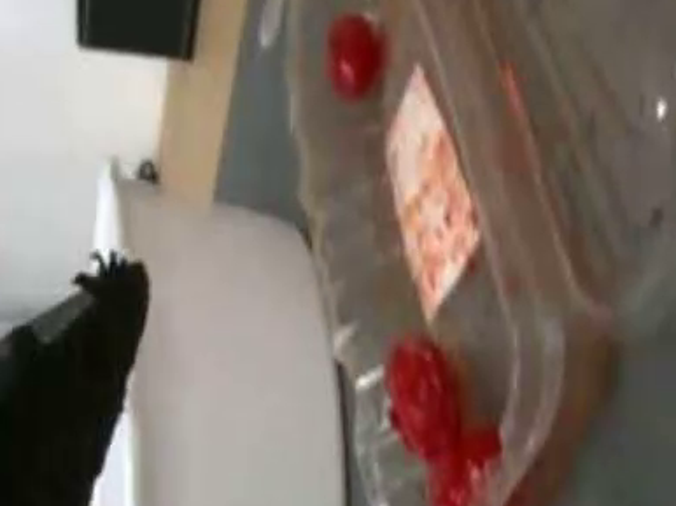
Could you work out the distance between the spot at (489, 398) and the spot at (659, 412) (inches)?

2.3

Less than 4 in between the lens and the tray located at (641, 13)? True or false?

False.

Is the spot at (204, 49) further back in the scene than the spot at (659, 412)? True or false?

True.

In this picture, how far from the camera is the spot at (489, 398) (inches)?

9.1

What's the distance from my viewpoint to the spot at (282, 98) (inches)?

18.9

